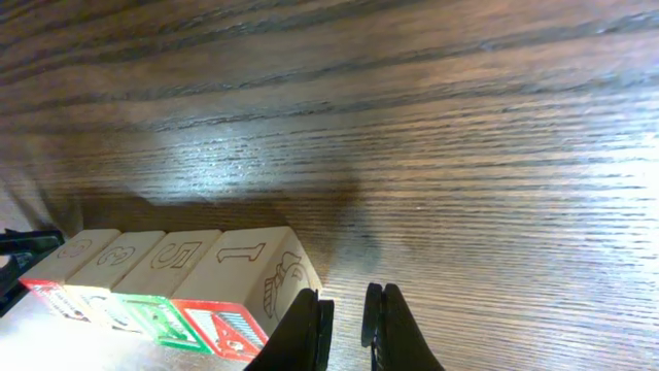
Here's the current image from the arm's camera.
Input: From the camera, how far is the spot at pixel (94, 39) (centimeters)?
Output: It's roughly 9.1 cm from the lens.
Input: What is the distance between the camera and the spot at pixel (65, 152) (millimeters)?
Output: Around 127 mm.
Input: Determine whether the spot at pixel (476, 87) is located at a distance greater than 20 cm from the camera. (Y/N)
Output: N
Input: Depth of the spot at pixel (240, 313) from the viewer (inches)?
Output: I'd say 3.4 in.
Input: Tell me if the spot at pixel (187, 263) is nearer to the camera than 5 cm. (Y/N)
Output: N
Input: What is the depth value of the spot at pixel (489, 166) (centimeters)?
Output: Roughly 7.4 cm from the viewpoint.
